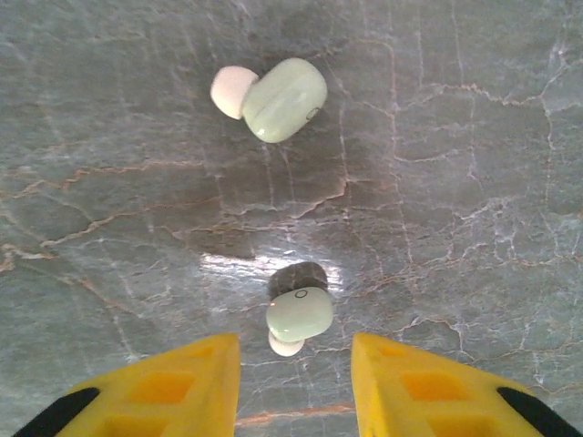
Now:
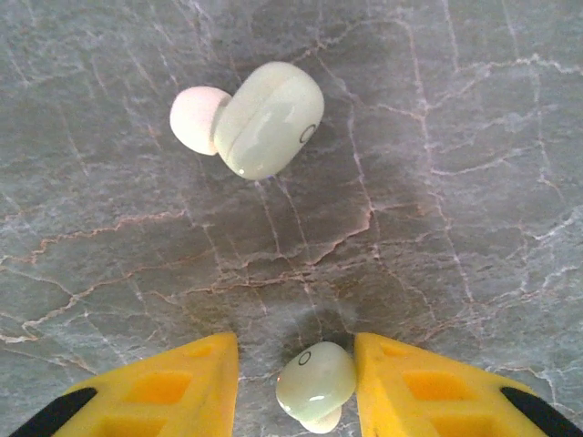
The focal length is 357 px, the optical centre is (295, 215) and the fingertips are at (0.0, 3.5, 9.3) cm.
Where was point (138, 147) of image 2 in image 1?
[175, 106]
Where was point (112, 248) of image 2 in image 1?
[136, 185]
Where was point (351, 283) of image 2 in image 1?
[323, 237]
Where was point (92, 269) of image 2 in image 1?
[115, 200]
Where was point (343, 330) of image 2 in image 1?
[312, 276]
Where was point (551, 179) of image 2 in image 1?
[476, 175]
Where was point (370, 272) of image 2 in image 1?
[339, 230]
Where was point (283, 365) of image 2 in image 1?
[262, 301]
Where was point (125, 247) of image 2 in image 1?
[147, 185]
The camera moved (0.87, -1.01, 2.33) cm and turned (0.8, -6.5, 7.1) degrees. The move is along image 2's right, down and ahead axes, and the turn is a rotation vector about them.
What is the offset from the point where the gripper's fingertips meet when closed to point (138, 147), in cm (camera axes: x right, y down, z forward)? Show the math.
Match in image 1: (175, 106)
Lens distortion: small
Corrected for the turn = (175, 106) rotated by (-0.8, 6.5, -7.1) degrees = (207, 127)
Shift in x = 207 - 138 = 69 px
Pixels from centre = 207 - 295 = -88 px
Depth = (focal length * move right - pixels from centre * move ahead) / shift = (357 * 0.87 - (-88) * 2.33) / 69 = (310.59 - (-205.04)) / 69 = 515.63 / 69 = 7.5 cm
Right of the camera = (x - centre x) * depth / focal length = (138 - 295) * 7.5 / 357 = -3.3 cm
Down from the camera = (y - centre y) * depth / focal length = (147 - 215) * 7.5 / 357 = -1.4 cm
From the fingertips = (right, down, depth) - fingertips = (-3.3, -1.4, 7.5) - (0.0, 3.5, 9.3) = (-3.3, -4.9, -1.8) cm
Between the fingers? no
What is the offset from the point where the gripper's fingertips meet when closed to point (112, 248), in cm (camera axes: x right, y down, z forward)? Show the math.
Match in image 1: (136, 185)
Lens distortion: small
Corrected for the turn = (136, 185) rotated by (-0.8, 6.5, -7.1) degrees = (180, 208)
Shift in x = 180 - 112 = 68 px
Pixels from centre = 180 - 295 = -115 px
Depth = (focal length * move right - pixels from centre * move ahead) / shift = (357 * 0.87 - (-115) * 2.33) / 68 = (310.59 - (-267.95)) / 68 = 578.54 / 68 = 8.5 cm
Right of the camera = (x - centre x) * depth / focal length = (112 - 295) * 8.5 / 357 = -4.4 cm
Down from the camera = (y - centre y) * depth / focal length = (248 - 215) * 8.5 / 357 = 0.8 cm
From the fingertips = (right, down, depth) - fingertips = (-4.4, 0.8, 8.5) - (0.0, 3.5, 9.3) = (-4.4, -2.7, -0.8) cm
Between the fingers? no
